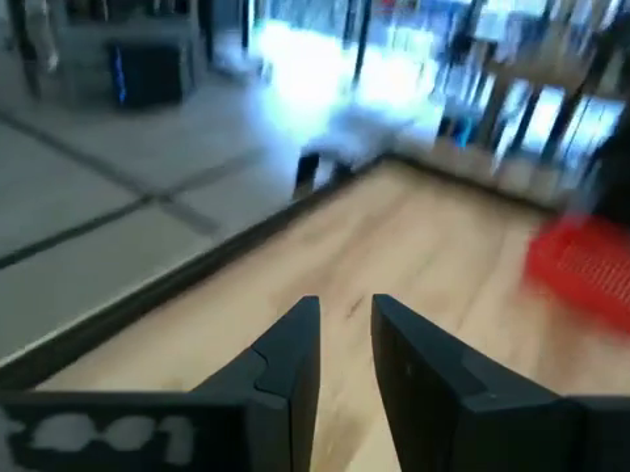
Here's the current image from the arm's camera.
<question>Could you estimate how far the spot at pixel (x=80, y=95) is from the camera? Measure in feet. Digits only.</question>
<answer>10.8</answer>
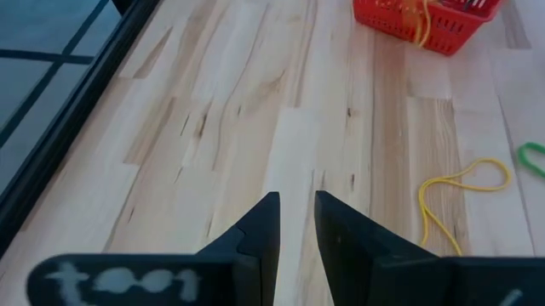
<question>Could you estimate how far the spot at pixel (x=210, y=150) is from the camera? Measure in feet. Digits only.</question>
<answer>0.9</answer>
